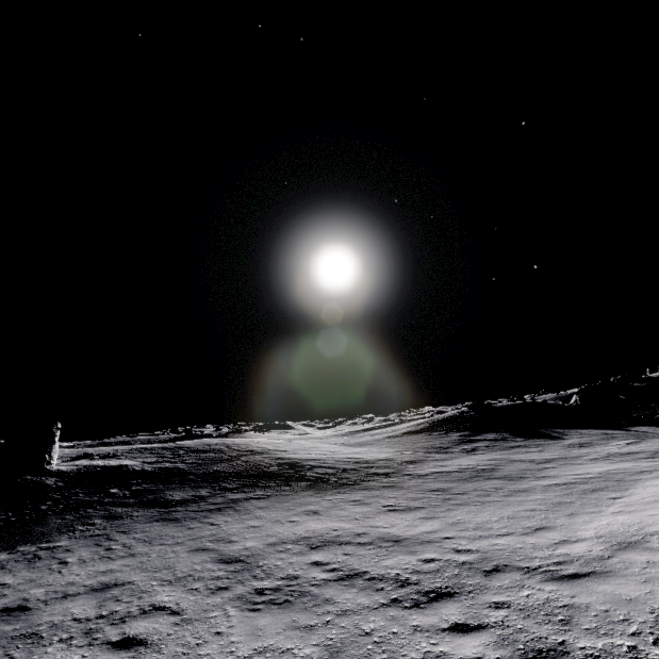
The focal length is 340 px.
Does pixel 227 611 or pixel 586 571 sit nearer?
pixel 586 571

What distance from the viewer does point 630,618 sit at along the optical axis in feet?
15.5

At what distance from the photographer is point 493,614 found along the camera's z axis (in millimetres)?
5510

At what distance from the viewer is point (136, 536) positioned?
12004mm

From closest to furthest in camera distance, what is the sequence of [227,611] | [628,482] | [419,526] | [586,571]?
[586,571] → [227,611] → [419,526] → [628,482]

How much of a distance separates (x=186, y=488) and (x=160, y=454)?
10.2 metres

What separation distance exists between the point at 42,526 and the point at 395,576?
14.6m

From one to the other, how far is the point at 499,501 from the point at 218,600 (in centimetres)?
909

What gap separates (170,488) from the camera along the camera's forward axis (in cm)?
1770

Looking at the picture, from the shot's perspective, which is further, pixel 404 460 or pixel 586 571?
pixel 404 460

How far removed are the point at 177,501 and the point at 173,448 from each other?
13417mm

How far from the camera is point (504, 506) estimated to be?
10.9 m

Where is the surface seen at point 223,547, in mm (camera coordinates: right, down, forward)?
(-3152, 6556, 10145)

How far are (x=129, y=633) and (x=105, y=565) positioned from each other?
4.41 metres

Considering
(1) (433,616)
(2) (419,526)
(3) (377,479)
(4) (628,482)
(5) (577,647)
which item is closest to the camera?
(5) (577,647)

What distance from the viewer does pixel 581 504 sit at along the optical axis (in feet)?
32.8

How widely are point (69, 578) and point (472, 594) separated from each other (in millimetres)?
10072

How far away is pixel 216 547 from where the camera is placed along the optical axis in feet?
33.5

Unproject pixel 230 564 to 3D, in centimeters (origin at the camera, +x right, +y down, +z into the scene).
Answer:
(-258, 621, 893)

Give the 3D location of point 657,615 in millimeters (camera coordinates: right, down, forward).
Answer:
(4499, 3967, 4645)

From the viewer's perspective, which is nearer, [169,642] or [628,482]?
[169,642]

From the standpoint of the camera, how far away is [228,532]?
11389 millimetres

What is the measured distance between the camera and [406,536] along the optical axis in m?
9.55
